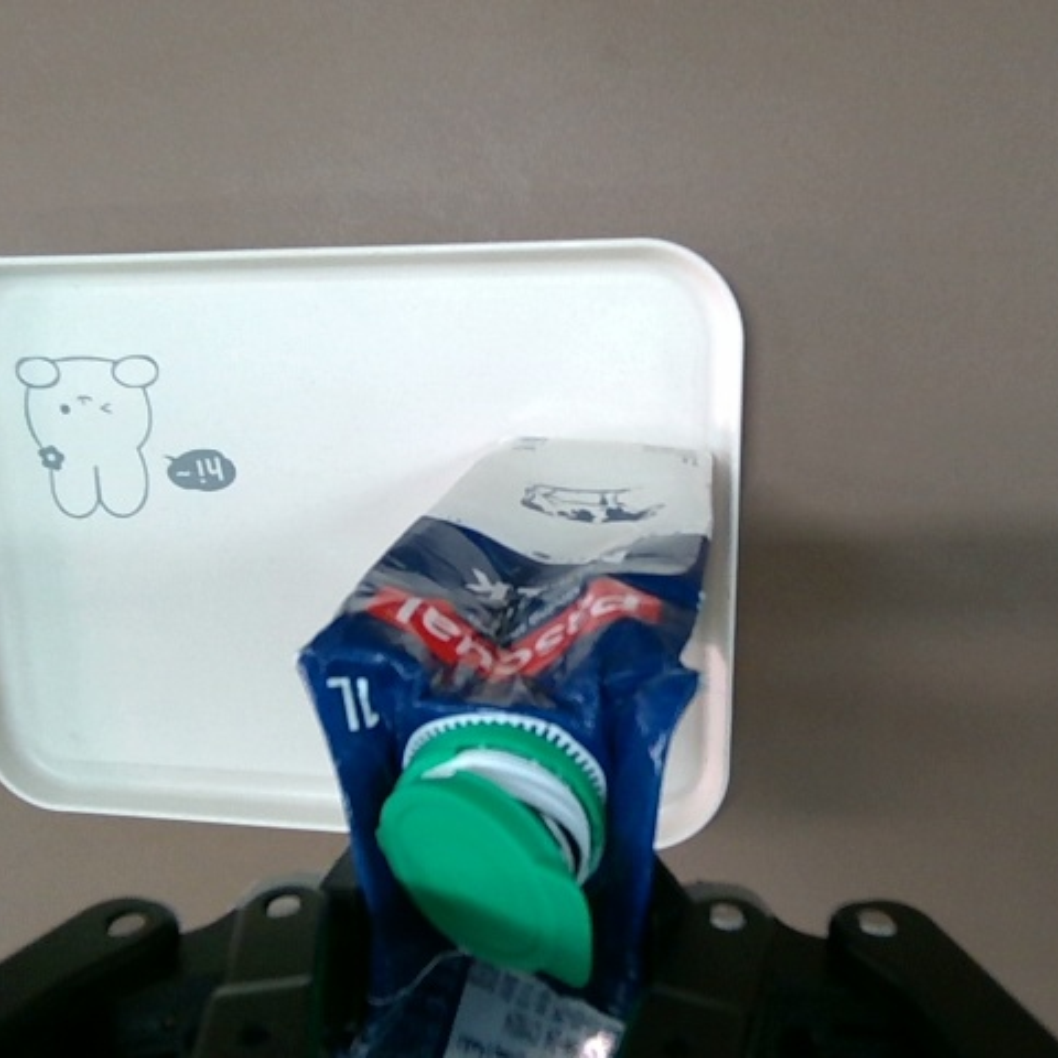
[INFO] the tray z-depth: 32.3 centimeters
[INFO] estimated depth of the green cap: 10.8 centimeters
[INFO] the green cap width (real): 2.8 centimeters
